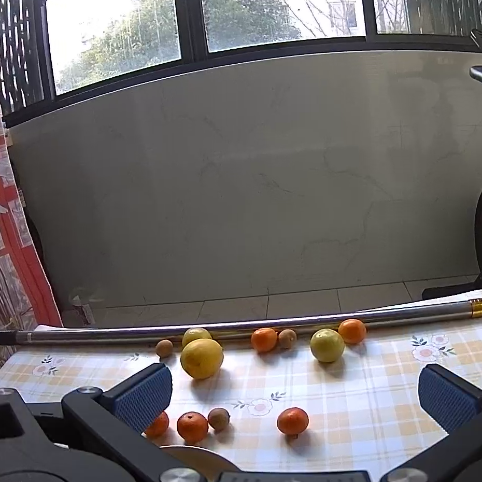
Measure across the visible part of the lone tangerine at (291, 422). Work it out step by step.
Physical size ≈ 3.6 cm
Edge pixels: (281, 433), (304, 410)
Apparent size = √((304 − 281)² + (433 − 410)²) = 33 px
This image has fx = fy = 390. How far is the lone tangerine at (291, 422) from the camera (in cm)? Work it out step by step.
Distance from the camera = focal length × physical size ÷ apparent size = 390 × 3.6 ÷ 33 = 42.5 cm
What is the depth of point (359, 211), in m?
1.54
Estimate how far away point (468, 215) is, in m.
1.52
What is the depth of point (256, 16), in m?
1.34
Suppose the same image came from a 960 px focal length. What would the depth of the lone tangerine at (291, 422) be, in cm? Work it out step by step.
Distance from the camera = focal length × physical size ÷ apparent size = 960 × 3.6 ÷ 33 = 104.7 cm
